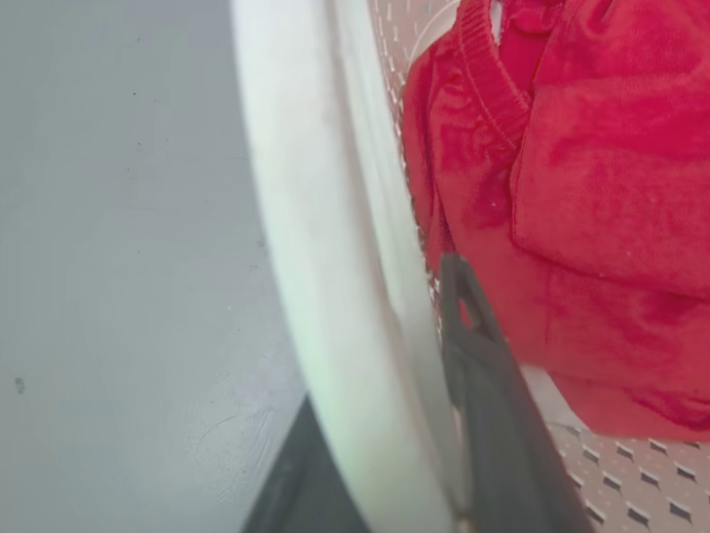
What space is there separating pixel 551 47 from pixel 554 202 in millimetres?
72

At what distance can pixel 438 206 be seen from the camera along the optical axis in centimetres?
20.4

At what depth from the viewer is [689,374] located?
171mm

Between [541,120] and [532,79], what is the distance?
0.035 m

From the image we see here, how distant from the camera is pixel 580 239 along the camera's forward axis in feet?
0.574

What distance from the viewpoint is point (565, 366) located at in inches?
7.57

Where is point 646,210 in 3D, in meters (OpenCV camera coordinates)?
(0.109, -0.021, 0.164)

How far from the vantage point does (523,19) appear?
204 millimetres

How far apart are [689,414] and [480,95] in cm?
15.7

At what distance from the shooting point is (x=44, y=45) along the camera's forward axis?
44.6 centimetres

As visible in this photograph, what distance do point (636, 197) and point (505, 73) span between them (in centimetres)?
7.3

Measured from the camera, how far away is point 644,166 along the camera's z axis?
0.166m

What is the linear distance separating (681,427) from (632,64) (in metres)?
0.149

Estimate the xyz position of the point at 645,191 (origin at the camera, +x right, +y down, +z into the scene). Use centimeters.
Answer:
(10.9, -2.8, 16.4)

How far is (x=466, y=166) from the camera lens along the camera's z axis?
0.658 feet

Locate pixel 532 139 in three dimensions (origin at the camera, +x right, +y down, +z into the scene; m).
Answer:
(0.070, -0.051, 0.181)

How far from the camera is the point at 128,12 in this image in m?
0.437
